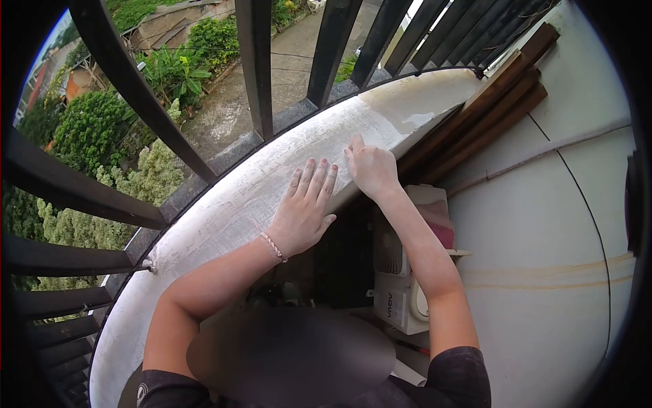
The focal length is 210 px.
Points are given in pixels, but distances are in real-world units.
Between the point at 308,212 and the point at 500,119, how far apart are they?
0.934 m

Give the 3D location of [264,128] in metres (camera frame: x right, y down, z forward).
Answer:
(-0.085, -0.108, 0.280)

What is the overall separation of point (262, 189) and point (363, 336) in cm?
148.9

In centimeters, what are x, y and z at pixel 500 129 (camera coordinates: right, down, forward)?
(81.1, -33.9, 64.8)

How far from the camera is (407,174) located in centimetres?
98.7

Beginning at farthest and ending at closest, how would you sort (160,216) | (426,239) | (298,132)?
(298,132)
(426,239)
(160,216)

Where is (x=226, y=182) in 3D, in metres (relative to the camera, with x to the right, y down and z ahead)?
(-0.185, -0.040, 0.370)

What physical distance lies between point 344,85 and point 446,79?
511 mm

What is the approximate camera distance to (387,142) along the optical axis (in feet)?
1.446

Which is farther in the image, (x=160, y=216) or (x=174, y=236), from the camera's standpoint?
(x=174, y=236)

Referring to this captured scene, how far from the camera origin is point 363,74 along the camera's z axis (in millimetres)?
341

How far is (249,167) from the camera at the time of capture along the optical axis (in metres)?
0.382

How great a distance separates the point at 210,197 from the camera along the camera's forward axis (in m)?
0.357

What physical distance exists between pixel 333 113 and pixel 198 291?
0.440 metres

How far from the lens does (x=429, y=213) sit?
2.774 feet

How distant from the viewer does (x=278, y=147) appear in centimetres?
40.1

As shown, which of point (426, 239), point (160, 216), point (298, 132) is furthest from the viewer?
point (298, 132)

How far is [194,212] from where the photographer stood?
34.6 cm

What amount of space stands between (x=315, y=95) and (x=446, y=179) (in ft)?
2.960

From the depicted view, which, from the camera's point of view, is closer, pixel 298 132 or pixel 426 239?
pixel 426 239

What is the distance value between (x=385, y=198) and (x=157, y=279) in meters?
0.465

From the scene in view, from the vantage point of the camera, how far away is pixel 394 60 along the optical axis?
36.6 cm
